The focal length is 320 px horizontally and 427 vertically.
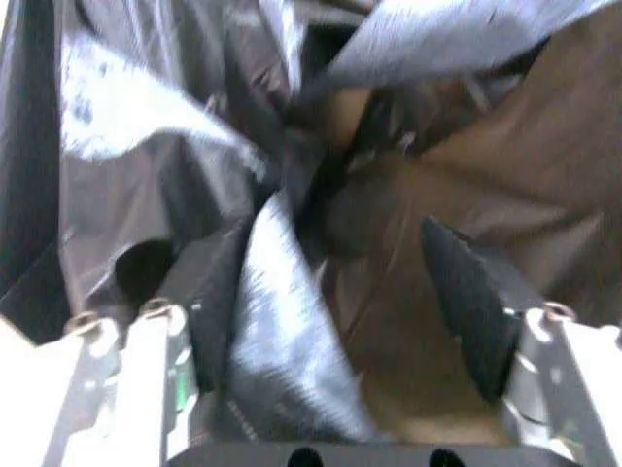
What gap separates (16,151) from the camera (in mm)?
182

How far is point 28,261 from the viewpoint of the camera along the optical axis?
0.193 metres

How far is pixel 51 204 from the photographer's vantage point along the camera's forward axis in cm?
19.8

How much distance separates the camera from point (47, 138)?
192mm

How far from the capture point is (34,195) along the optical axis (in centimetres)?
19.1

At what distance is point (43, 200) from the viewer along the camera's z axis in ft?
0.640

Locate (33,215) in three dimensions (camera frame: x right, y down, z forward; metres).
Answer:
(-0.171, -0.009, 0.192)

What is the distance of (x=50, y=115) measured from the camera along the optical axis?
0.189 m

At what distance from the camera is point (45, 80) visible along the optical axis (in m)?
0.187

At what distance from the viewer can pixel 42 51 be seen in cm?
18.4
